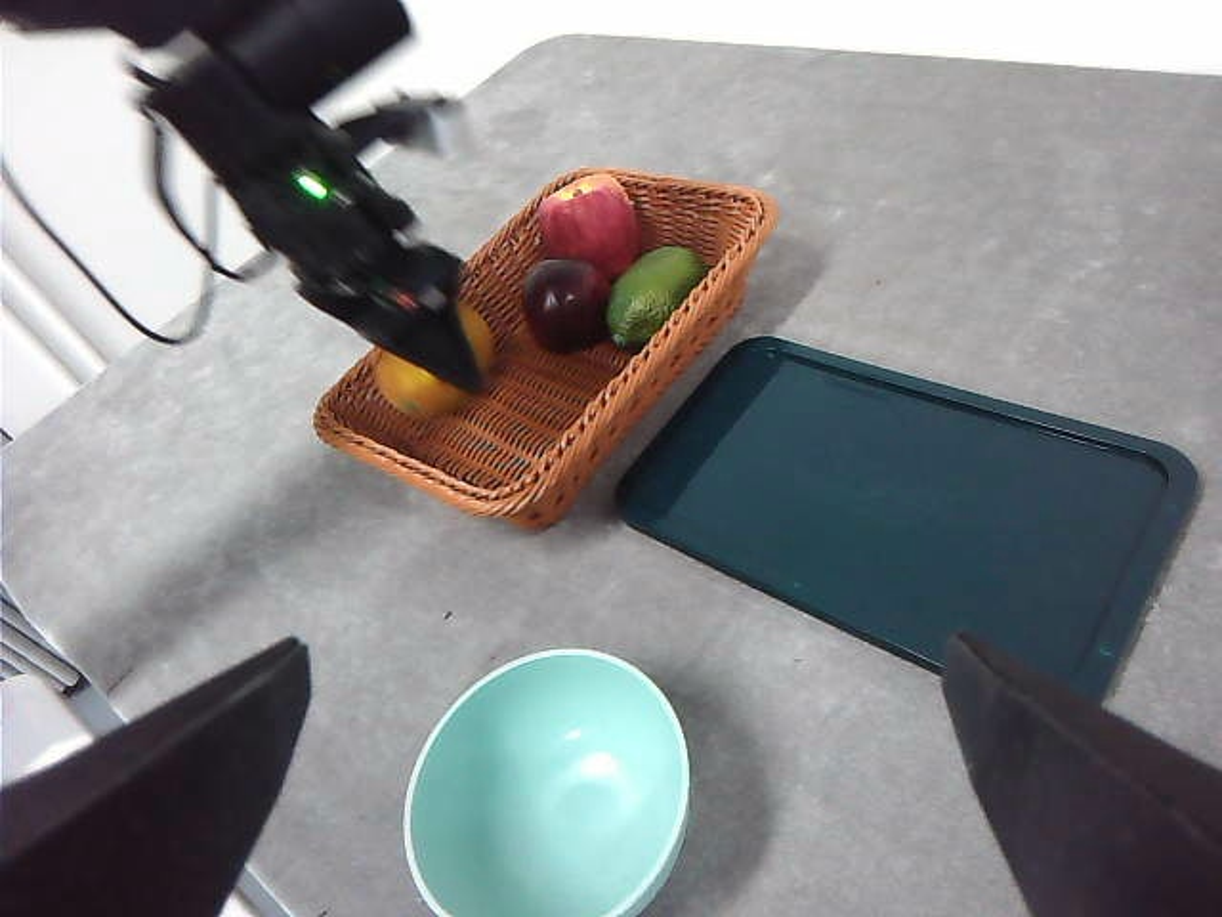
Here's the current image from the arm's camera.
What's the depth of the dark green tray in this frame in inches? Answer in JSON.
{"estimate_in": 17.6}
How long is the dark green tray please in inches? Answer in JSON.
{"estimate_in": 10.5}
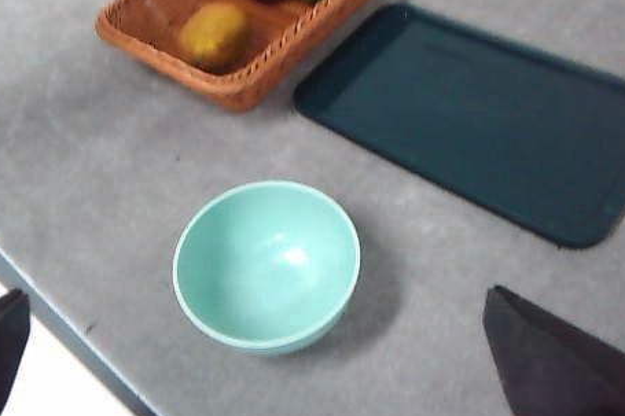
What's the depth of the bowl at (265, 264) in this frame in inches? Answer in JSON.
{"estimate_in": 17.4}
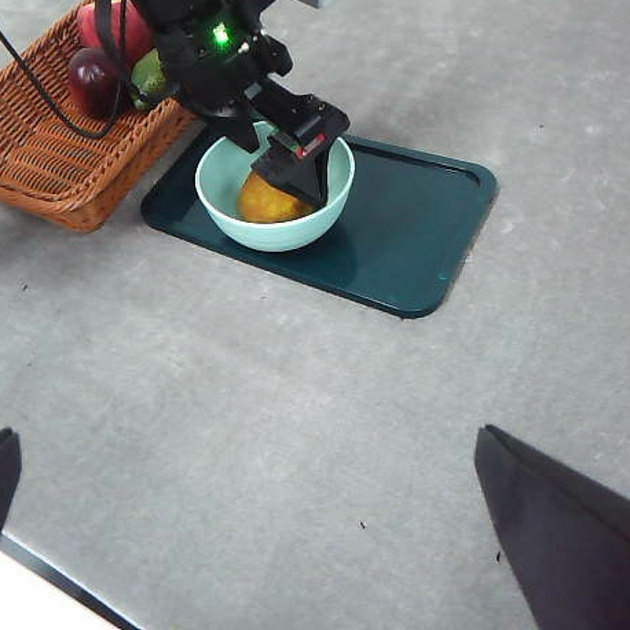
What's the depth of the red fruit at (94, 80) in this frame in inches? Answer in JSON.
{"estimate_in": 22.5}
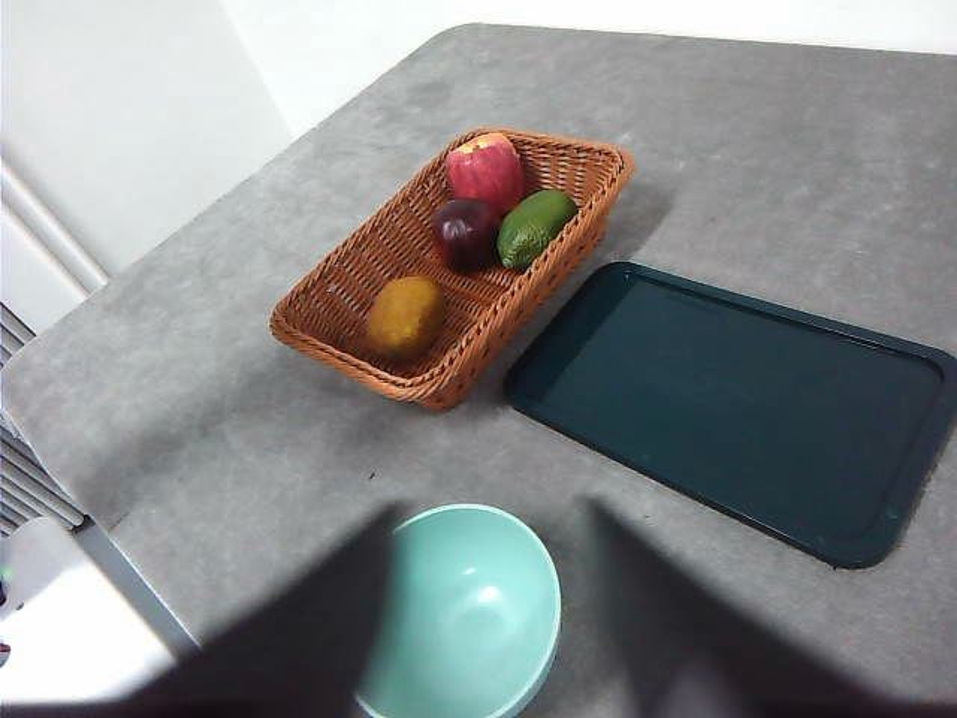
What's the depth of the dark tray in this frame in inches? Answer in JSON.
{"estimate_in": 16.6}
